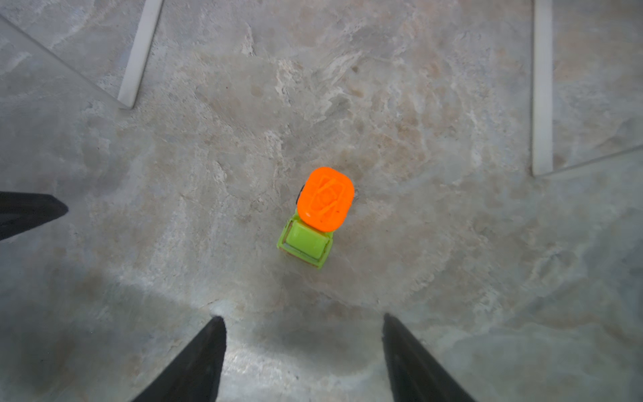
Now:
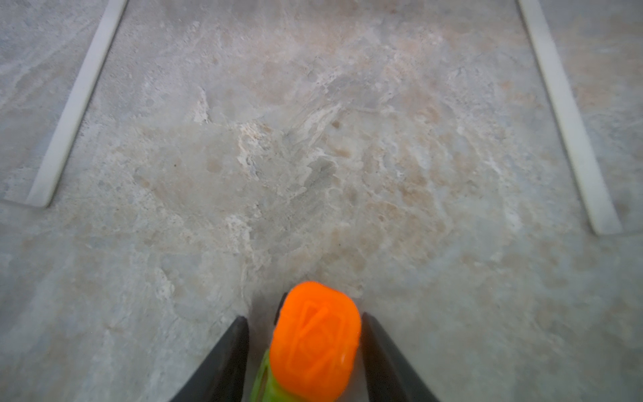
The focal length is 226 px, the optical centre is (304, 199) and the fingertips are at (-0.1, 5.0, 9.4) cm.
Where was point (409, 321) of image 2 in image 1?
[387, 215]
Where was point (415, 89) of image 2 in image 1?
[424, 46]
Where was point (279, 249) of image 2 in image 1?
[302, 158]
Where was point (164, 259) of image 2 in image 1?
[219, 155]
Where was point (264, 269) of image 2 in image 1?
[290, 171]
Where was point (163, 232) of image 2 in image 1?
[218, 137]
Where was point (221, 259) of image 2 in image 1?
[260, 160]
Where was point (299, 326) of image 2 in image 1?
[317, 187]
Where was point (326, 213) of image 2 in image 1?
[339, 137]
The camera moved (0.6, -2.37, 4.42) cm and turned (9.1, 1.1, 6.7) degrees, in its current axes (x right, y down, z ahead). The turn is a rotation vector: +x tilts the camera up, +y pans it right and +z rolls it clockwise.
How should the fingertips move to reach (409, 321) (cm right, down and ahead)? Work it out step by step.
In image 1: (387, 215)
Lens distortion: small
With the camera's turn undone = (387, 215) rotated by (-9.1, -1.1, -6.7) degrees = (387, 242)
Parallax in y = 242 - 321 = -79 px
Pixels from centre = 242 - 199 = 43 px
Depth = (focal length * move down - pixels from centre * move ahead) / parallax = (226 * (-2.37) - 43 * 4.42) / (-79) = (-535.62 - 190.06) / (-79) = -725.68 / (-79) = 9.2 cm
Right of the camera ≈ 4.3 cm
Down from the camera ≈ 4.6 cm
From the fingertips = (right, down, depth) - fingertips = (4.3, 4.6, 9.2) - (-0.1, 5.0, 9.4) = (4.4, -0.4, -0.2) cm
Between the fingers? maybe
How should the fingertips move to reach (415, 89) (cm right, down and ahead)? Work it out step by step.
In image 1: (424, 46)
Lens distortion: small, but non-square pixels can throw off triangulation
Depth by eye ≈ 13.5 cm
Right of the camera ≈ 6.6 cm
Down from the camera ≈ -6.2 cm
From the fingertips = (right, down, depth) - fingertips = (6.6, -6.2, 13.5) - (-0.1, 5.0, 9.4) = (6.7, -11.2, 4.1) cm
Between the fingers? no
